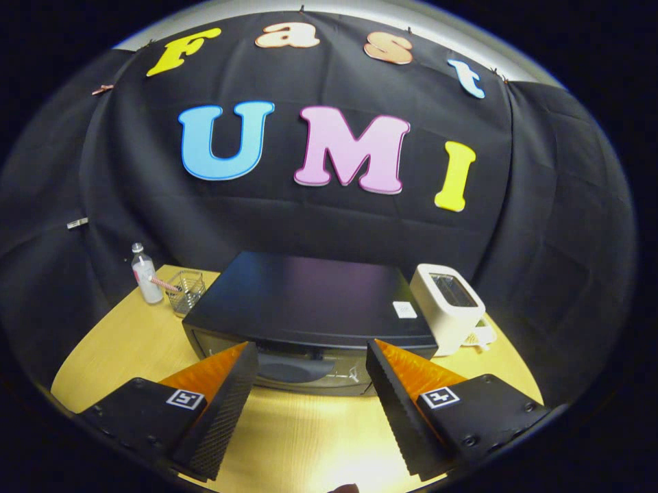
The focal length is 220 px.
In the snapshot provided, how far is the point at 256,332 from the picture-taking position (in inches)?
8.52

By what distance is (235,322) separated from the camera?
8.86 inches

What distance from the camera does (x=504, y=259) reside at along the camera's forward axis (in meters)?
0.787

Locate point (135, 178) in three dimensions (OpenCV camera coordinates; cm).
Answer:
(-71.8, -31.1, 57.1)

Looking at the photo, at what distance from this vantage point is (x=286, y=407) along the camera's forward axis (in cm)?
26.1

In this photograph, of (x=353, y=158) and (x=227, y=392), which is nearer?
(x=227, y=392)

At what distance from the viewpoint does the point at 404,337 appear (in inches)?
9.08

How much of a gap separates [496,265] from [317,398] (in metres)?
0.970

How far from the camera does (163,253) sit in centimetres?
70.9

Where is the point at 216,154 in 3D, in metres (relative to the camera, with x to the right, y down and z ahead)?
(-0.355, -0.350, 0.608)

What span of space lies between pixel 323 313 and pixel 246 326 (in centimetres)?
9.4

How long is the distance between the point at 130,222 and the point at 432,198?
116.7 centimetres

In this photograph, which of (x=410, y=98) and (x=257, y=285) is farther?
(x=410, y=98)

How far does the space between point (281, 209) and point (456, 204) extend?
0.641 m

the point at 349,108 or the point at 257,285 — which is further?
the point at 349,108

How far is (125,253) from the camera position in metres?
0.660

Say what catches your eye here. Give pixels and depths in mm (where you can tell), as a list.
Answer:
- toaster oven (305, 308): 267 mm
- glass door (295, 370)
- small clear bottle (145, 274)
- small wire basket (186, 290)
- white toaster (447, 307)
- small white sticker (405, 309): 282 mm

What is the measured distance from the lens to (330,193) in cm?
69.8
